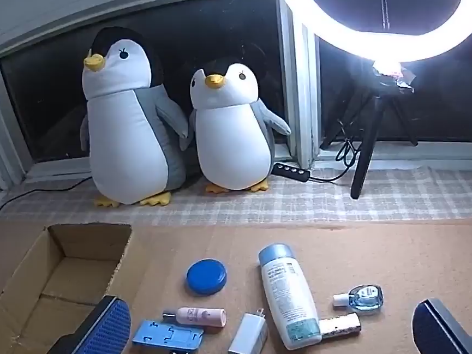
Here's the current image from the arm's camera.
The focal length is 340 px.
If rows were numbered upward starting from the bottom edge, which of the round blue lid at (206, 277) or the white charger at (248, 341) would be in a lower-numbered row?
The white charger.
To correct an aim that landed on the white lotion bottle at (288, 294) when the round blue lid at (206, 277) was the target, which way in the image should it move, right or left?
Left.
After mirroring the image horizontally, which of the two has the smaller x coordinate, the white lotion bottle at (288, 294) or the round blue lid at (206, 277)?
The white lotion bottle.
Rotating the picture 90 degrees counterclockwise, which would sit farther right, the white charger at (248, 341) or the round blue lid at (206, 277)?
The white charger.
